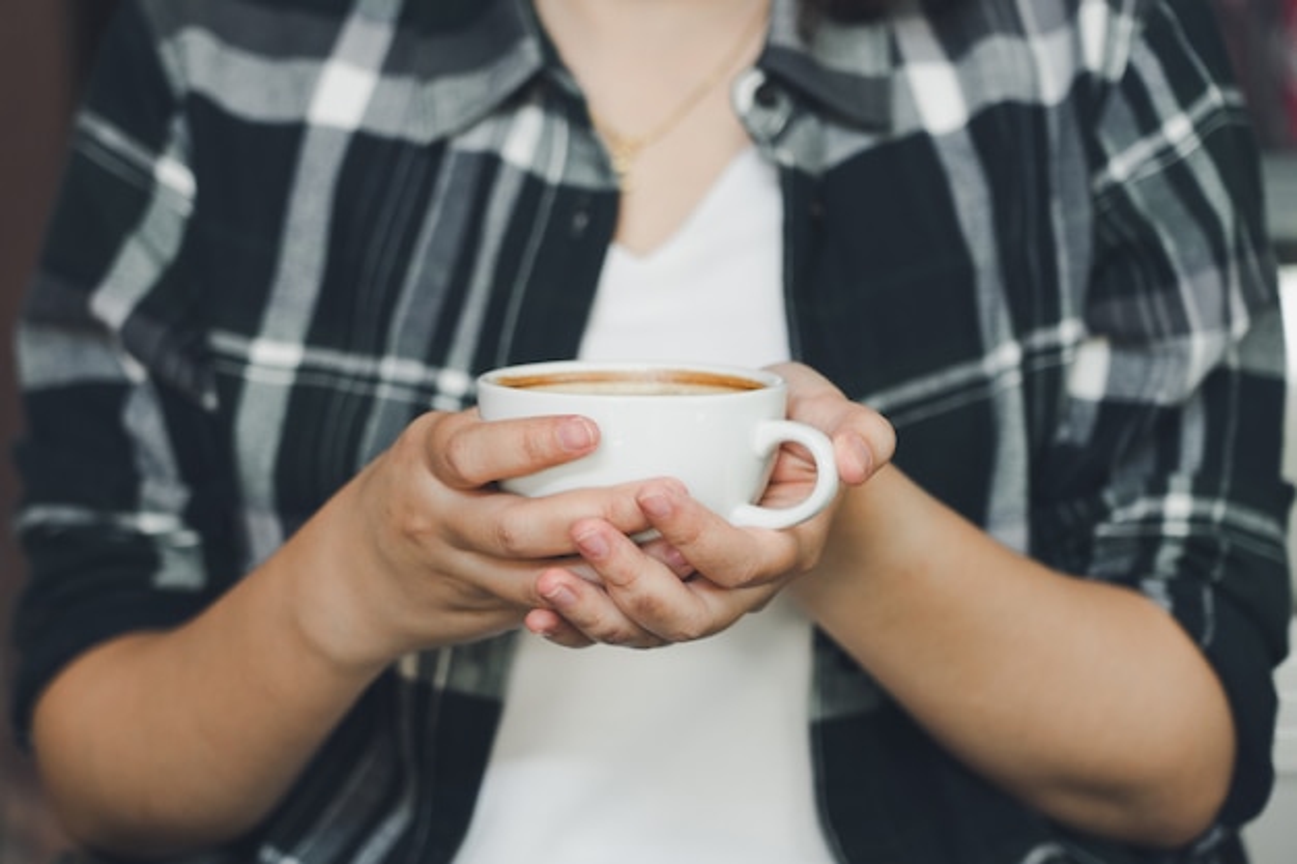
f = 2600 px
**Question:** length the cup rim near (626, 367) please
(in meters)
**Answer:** Approximately 0.098 m.

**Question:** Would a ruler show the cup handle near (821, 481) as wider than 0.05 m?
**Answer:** Nope.

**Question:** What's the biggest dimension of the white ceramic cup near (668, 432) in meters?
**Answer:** Approximately 0.114 m.

